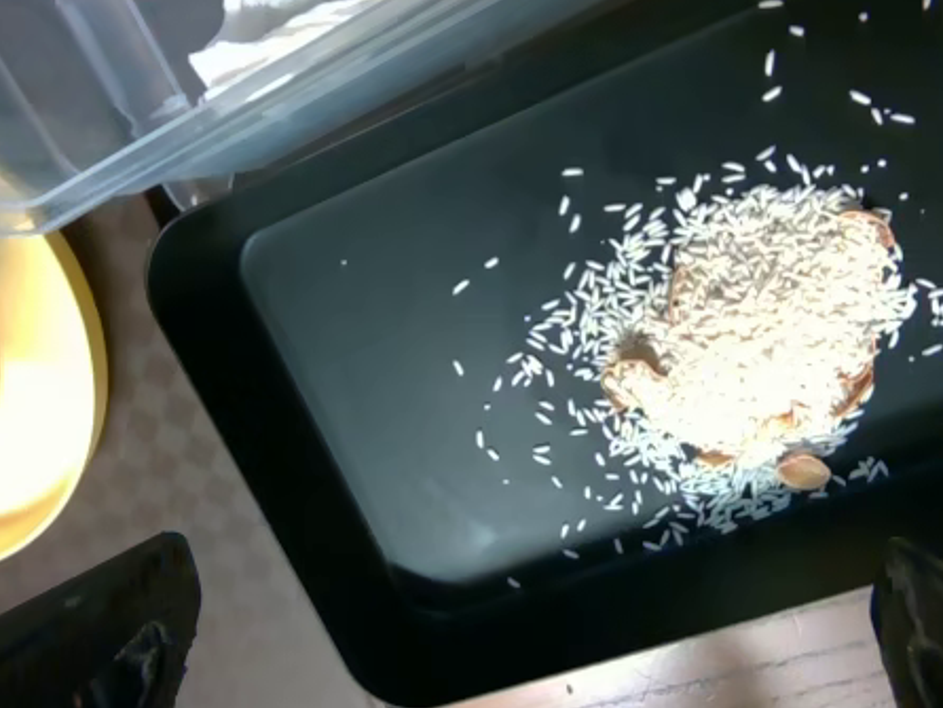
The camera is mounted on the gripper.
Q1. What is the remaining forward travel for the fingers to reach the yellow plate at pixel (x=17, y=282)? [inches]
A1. 6.6

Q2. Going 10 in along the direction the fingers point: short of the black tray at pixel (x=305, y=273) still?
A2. nope

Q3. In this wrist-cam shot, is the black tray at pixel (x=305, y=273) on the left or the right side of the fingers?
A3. left

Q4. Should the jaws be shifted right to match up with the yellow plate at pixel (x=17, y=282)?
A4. nope

